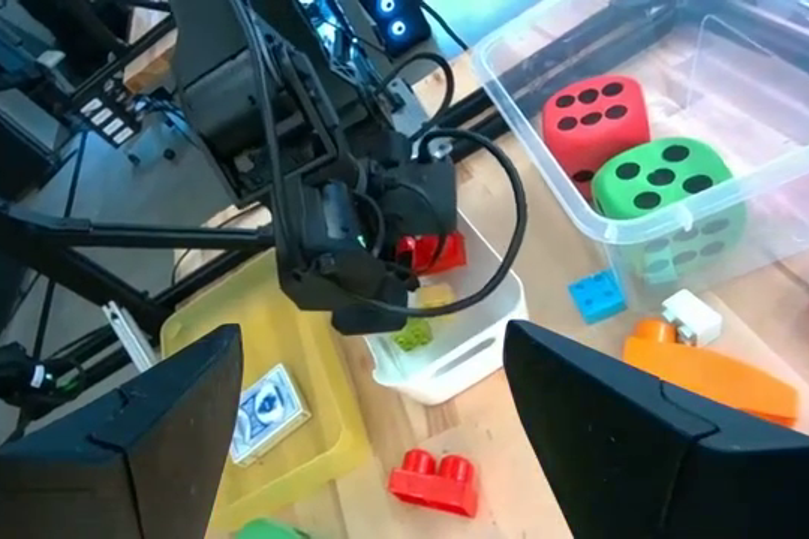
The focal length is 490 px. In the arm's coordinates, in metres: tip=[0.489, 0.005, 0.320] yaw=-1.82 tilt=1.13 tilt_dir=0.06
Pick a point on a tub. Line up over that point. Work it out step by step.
Tub: at (453, 352)
Spot straight below the gripper: below the picture
Offset right in the picture ~ -0.062 m
Offset up in the picture ~ 0.130 m
Picture right, in the arm's axes = (cos(yaw), sin(yaw)) = (cos(-1.82), sin(-1.82)) = (-0.247, -0.969)
Picture up, in the arm's axes = (-sin(yaw), cos(yaw)) = (0.969, -0.247)
Move = offset right * picture right + offset up * picture up = -0.062 * (-0.247, -0.969) + 0.130 * (0.969, -0.247) = (0.141, 0.028) m
Target = tip + move = (0.489, 0.005) + (0.141, 0.028) = (0.630, 0.033) m
Length of the move = sqrt(0.141**2 + 0.028**2) = 0.144 m
Lined up already (within 0.02 m)? 0.144 >= 0.02, so no
